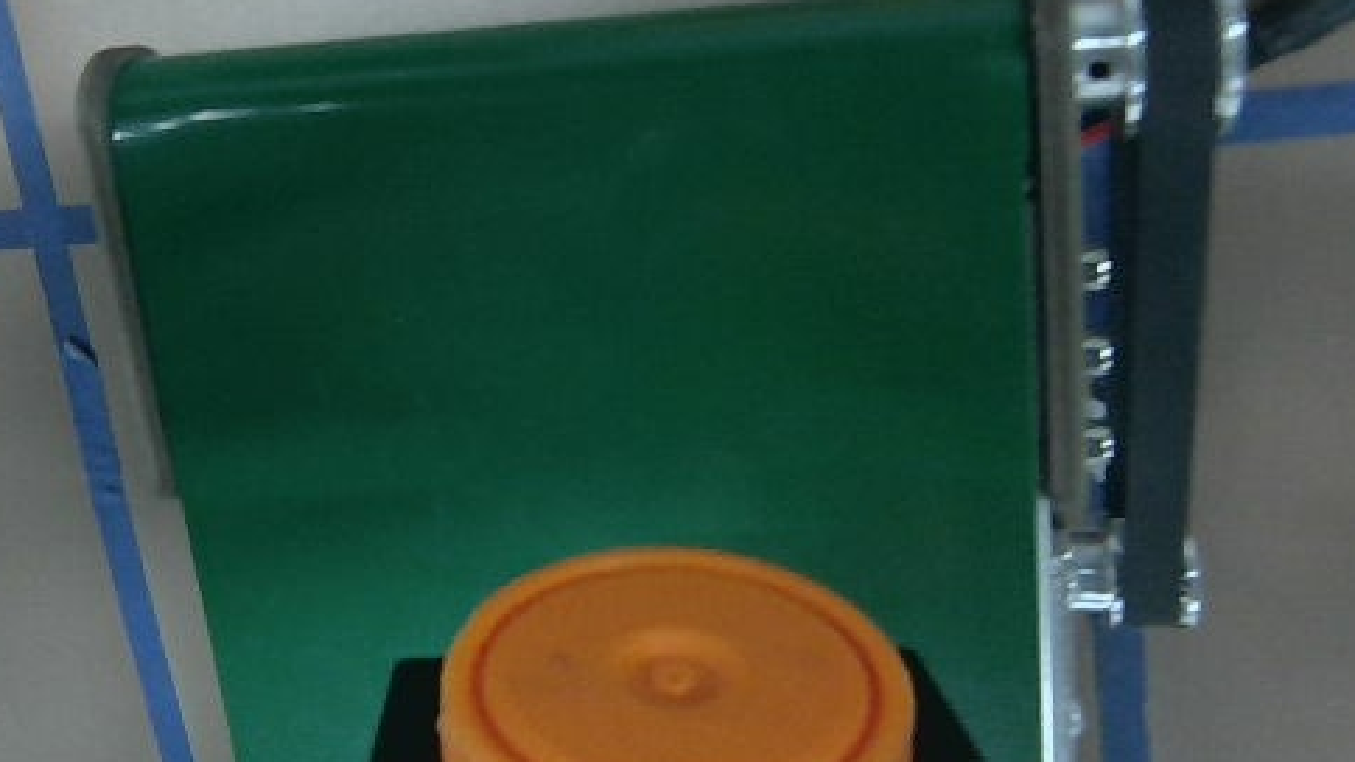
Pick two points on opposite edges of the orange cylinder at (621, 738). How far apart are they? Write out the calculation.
Physical span ≈ 4.3 cm
Edge pixels: (440, 738), (911, 738)
Span in pixels = 911 − 440 = 471 px
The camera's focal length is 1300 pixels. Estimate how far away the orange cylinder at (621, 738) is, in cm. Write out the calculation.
Distance from the camera = focal length × physical span ÷ span in pixels = 1300 × 4.3 ÷ 471 = 11.9 cm
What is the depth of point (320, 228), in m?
0.216
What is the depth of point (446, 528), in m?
0.226
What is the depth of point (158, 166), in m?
0.220
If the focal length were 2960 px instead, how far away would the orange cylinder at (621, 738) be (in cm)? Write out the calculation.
Distance from the camera = focal length × physical span ÷ span in pixels = 2960 × 4.3 ÷ 471 = 27.0 cm
